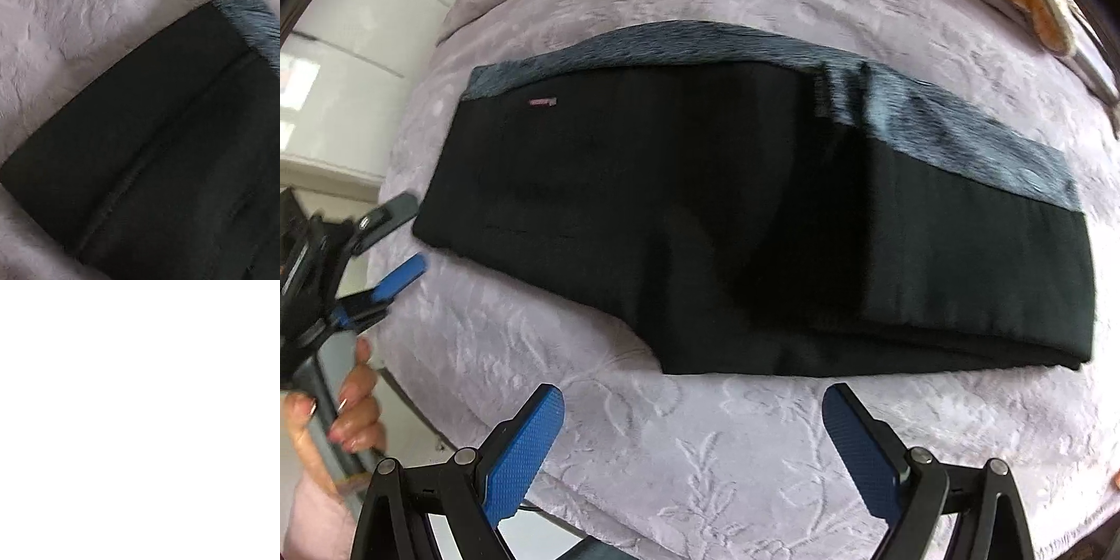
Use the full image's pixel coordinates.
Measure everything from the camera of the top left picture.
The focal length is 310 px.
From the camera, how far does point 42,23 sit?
0.489ft

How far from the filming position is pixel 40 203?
0.122 metres

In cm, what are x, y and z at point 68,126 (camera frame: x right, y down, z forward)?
(-3.2, -0.7, 13.5)

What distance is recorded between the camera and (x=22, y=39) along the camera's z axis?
0.144 meters

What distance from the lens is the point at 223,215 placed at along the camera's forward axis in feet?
0.464

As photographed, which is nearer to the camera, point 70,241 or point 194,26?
point 70,241

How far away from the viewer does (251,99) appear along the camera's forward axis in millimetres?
165

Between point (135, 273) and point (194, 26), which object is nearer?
point (135, 273)

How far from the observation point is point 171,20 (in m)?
0.174

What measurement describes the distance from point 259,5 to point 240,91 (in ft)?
0.260

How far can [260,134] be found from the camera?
0.161 metres

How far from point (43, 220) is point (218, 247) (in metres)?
0.080

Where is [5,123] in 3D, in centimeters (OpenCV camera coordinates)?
(-6.1, -0.9, 13.2)

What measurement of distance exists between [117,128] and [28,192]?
0.155ft

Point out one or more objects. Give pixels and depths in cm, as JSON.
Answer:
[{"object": "pants", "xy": [227, 176], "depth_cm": 14.8}]

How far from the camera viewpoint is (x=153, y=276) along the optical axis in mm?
125

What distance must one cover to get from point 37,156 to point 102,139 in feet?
0.096
